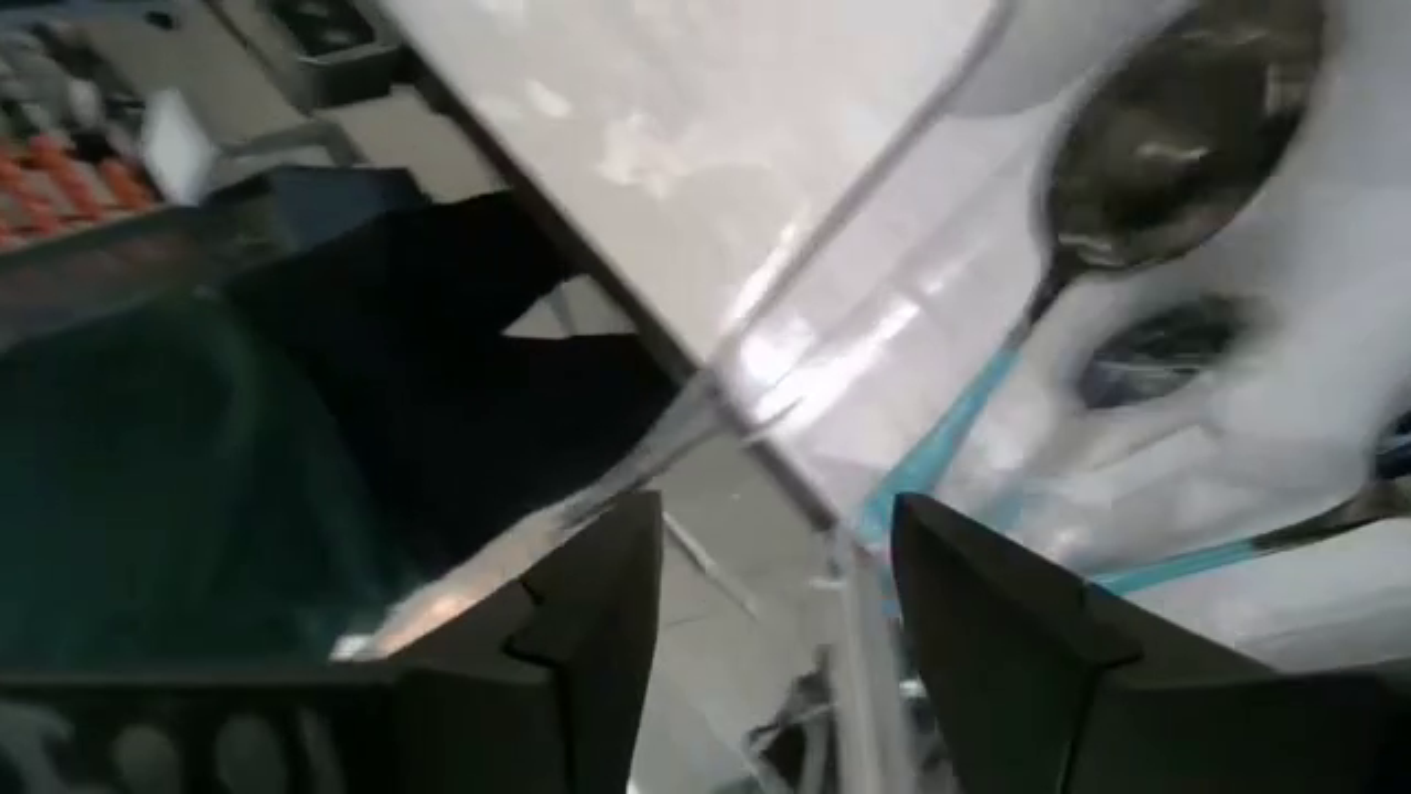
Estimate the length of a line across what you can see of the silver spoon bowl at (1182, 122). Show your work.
True size: about 4.1 cm
Opposite edges: (1119, 68), (1250, 199)
Size in pixels = sqrt((1250 - 1119)^2 + (199 - 68)^2) = 185 px
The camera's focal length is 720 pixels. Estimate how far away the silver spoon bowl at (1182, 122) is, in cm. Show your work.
Distance = focal length * true size / size in pixels = 720 * 4.1 / 185 = 16.0 cm
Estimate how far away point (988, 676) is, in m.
0.076
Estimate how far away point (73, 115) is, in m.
2.921
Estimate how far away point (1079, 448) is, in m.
0.211
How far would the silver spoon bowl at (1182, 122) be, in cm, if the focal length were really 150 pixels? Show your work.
Distance = focal length * true size / size in pixels = 150 * 4.1 / 185 = 3.3 cm
